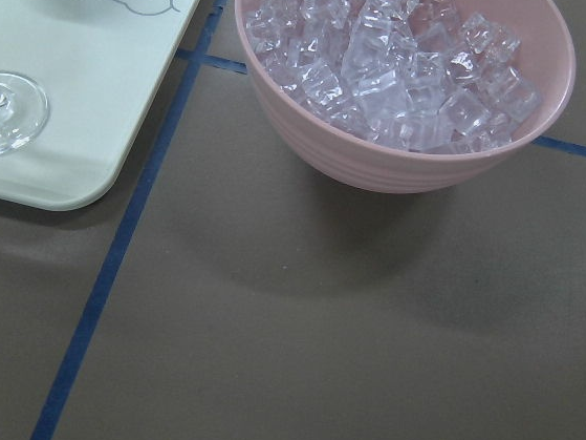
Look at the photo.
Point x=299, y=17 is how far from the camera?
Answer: 12.7 inches.
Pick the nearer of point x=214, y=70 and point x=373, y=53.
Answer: Point x=373, y=53.
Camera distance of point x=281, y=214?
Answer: 12.7 inches.
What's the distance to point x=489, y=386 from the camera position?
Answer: 11.3 inches.
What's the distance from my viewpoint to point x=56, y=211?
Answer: 12.1 inches.
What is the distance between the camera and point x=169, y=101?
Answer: 14.0 inches.
